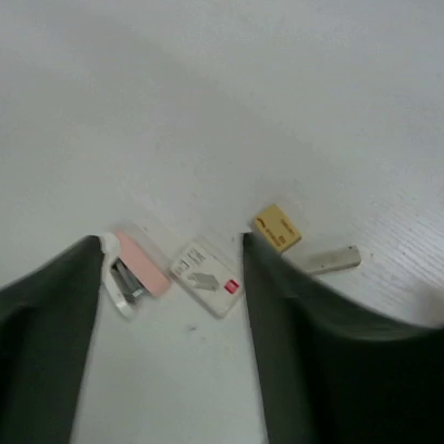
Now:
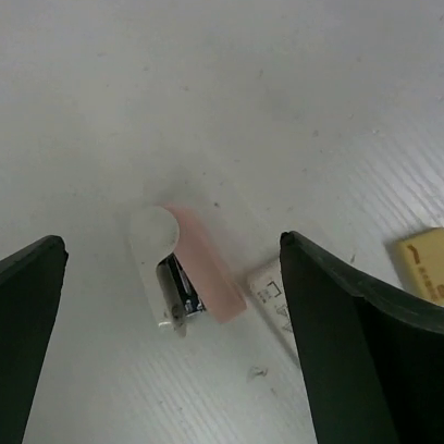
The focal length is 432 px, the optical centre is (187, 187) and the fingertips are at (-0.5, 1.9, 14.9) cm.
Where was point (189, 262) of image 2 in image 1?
[132, 264]
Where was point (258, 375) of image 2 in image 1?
[192, 330]
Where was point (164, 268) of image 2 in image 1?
[114, 271]
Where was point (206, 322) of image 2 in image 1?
[147, 298]
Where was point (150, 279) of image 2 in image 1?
[108, 277]
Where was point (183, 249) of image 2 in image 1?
[126, 257]
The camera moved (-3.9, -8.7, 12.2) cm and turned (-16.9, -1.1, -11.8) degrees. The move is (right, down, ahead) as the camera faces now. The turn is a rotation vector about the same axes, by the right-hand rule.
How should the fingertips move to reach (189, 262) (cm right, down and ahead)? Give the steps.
Match in image 1: (132, 264)
Lens distortion: small
Without the rotation = (132, 264) rotated by (16.9, 1.1, 11.8) degrees = (139, 124)
Shift in y = 124 - 262 = -138 px
Pixels from centre = 124 - 187 = -63 px
Depth = (focal length · move down - pixels from centre · move ahead) / shift = (432 · (-8.7) - (-63) · 12.2) / (-138) = (-3758.4 - (-768.6)) / (-138) = -2989.8 / (-138) = 21.7 cm
Right of the camera = (x - centre x) · depth / focal length = (189 - 187) · 21.7 / 432 = 0.1 cm
Down from the camera = (y - centre y) · depth / focal length = (262 - 187) · 21.7 / 432 = 3.8 cm
From the fingertips = (right, down, depth) - fingertips = (0.1, 3.8, 21.7) - (-0.5, 1.9, 14.9) = (0.6, 1.9, 6.8) cm
Between the fingers? no
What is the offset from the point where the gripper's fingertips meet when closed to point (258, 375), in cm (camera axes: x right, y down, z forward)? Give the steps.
Match in image 1: (192, 330)
Lens distortion: small
Without the rotation = (192, 330) rotated by (16.9, 1.1, 11.8) degrees = (185, 197)
Shift in y = 197 - 375 = -178 px
Pixels from centre = 197 - 187 = 10 px
Depth = (focal length · move down - pixels from centre · move ahead) / shift = (432 · (-8.7) - 10 · 12.2) / (-178) = (-3758.4 - 122) / (-178) = -3880.4 / (-178) = 21.8 cm
Right of the camera = (x - centre x) · depth / focal length = (258 - 187) · 21.8 / 432 = 3.6 cm
Down from the camera = (y - centre y) · depth / focal length = (375 - 187) · 21.8 / 432 = 9.5 cm
From the fingertips = (right, down, depth) - fingertips = (3.6, 9.5, 21.8) - (-0.5, 1.9, 14.9) = (4.1, 7.6, 6.9) cm
Between the fingers? no
